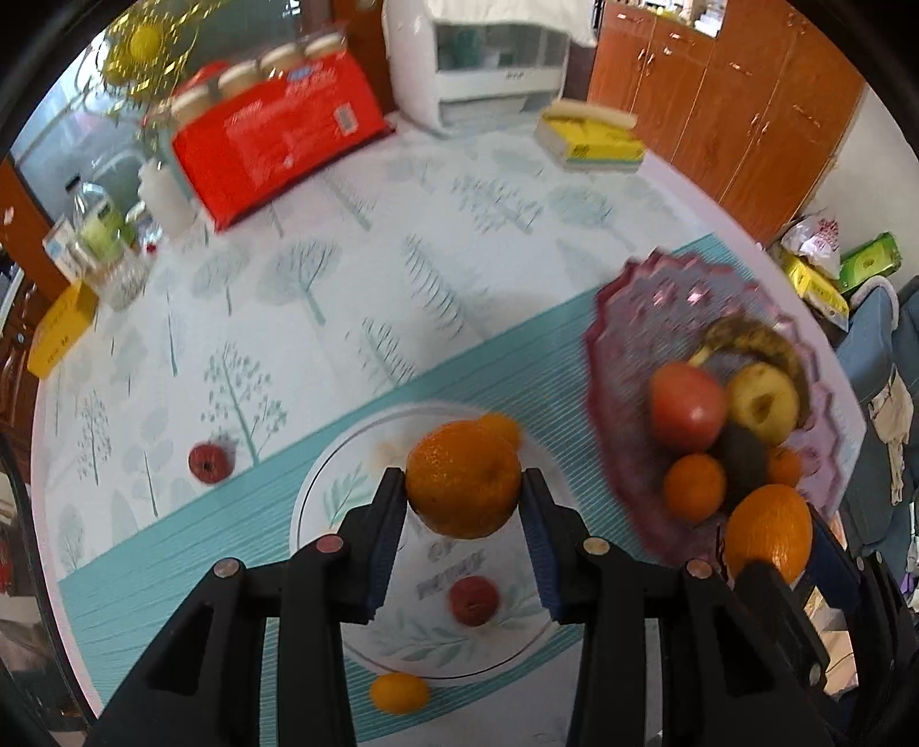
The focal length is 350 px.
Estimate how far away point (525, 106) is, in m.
0.419
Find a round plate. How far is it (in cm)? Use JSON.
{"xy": [321, 506], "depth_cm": 22.5}
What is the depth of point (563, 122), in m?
0.358
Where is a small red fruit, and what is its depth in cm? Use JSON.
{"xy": [472, 600], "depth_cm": 17.9}
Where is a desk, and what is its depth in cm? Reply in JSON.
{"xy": [345, 241], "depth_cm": 32.9}
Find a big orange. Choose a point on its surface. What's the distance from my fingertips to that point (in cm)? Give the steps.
Where the fingertips would meet: pixel (456, 481), depth ≈ 13.1 cm
Big orange: pixel (463, 478), depth ≈ 10.2 cm
Forward = object depth − fingertip depth = 10.2 − 13.1 = -2.9 cm
Right of the fingertips ≈ 0.2 cm
Down from the fingertips ≈ -0.9 cm
Total distance = √(forward² + right² + down²) = √((-2.9)² + 0.2² + (-0.9)²) = 3.0 cm
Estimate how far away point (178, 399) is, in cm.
25.7
